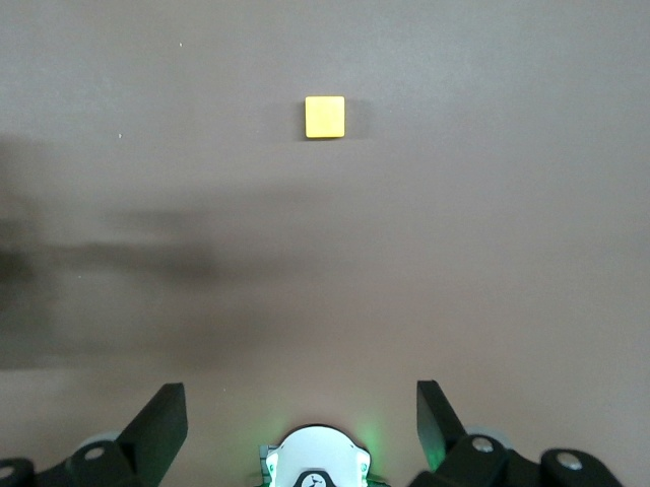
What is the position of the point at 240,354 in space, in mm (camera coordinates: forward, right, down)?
(662, -147, 185)

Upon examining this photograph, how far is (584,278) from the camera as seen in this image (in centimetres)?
60.8

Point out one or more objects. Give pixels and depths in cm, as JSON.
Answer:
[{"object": "block", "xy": [325, 117], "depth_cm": 51.0}]

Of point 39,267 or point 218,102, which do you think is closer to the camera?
point 218,102

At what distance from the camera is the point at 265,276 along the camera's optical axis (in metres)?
0.618

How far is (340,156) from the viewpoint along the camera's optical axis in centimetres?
56.2

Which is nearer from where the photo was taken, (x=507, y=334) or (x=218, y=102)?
(x=218, y=102)

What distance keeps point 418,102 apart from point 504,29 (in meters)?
0.139

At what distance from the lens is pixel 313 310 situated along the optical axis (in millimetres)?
634

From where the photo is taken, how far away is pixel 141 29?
20.34 inches

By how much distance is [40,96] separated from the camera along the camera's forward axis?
0.544 meters

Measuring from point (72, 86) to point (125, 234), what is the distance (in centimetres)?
21.8

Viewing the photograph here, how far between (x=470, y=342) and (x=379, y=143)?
0.357 metres

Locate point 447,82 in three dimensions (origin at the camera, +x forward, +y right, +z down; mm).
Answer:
(529, 162, -220)

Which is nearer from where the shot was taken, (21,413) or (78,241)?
(78,241)

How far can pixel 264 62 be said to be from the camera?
52.6 centimetres

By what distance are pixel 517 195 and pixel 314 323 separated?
36.7cm

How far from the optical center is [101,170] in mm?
573
